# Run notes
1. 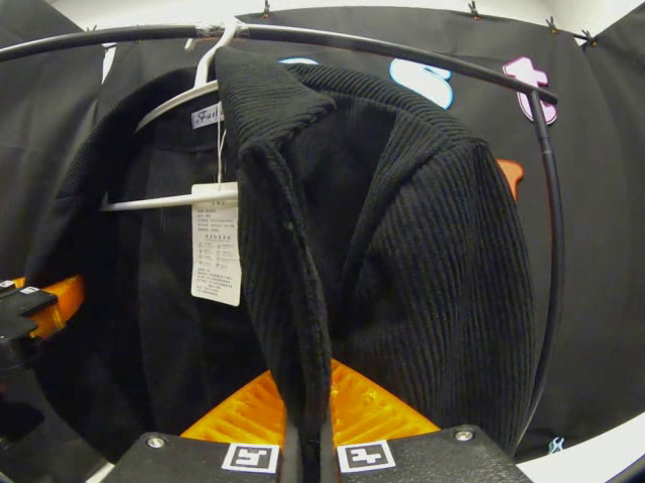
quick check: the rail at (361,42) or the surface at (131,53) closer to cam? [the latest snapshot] the rail at (361,42)
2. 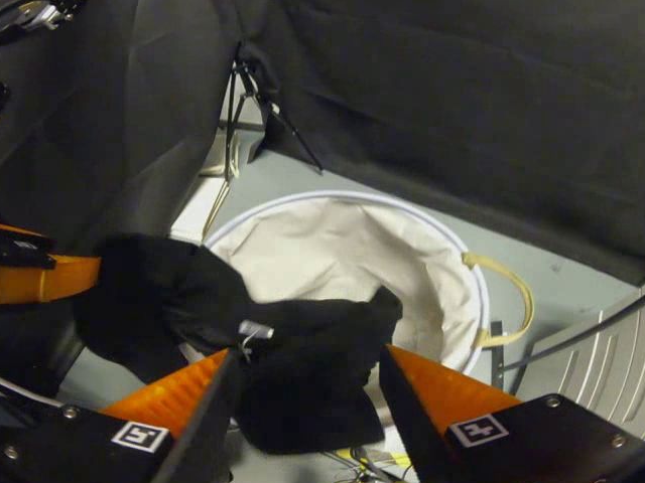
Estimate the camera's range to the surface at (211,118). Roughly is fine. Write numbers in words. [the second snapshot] nine hundred seventy-two millimetres
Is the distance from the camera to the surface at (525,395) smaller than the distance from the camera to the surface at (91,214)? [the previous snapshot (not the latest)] yep
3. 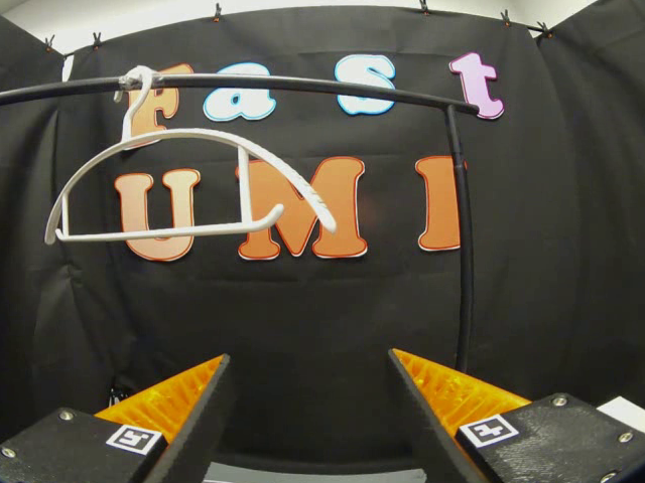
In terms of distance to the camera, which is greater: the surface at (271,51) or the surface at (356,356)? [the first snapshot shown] the surface at (271,51)
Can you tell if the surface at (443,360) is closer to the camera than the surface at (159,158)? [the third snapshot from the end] yep
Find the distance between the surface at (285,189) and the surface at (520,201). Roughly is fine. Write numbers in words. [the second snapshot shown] eight hundred thirty millimetres
